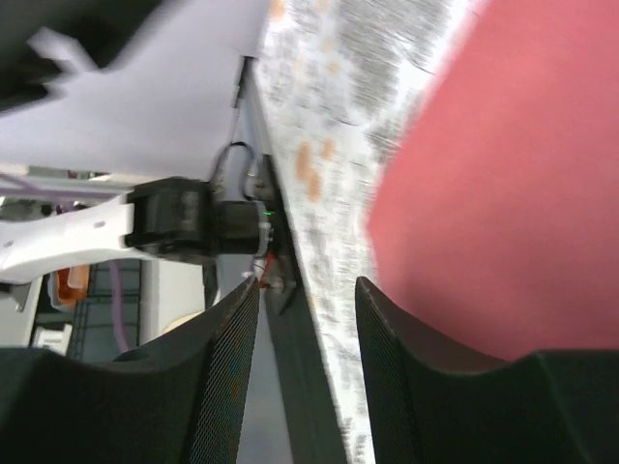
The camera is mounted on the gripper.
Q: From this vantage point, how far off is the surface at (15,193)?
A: The surface at (15,193) appears at a camera distance of 57 cm.
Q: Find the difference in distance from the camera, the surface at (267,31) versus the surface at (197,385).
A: Measured from the camera, the surface at (267,31) sits behind the surface at (197,385) by 44 cm.
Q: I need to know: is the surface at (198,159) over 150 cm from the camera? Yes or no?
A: No
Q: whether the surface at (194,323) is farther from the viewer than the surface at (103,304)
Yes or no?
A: No
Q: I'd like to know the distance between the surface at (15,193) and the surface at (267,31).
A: The distance of the surface at (15,193) from the surface at (267,31) is about 45 cm.
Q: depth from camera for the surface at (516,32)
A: The surface at (516,32) is at a depth of 14 cm.
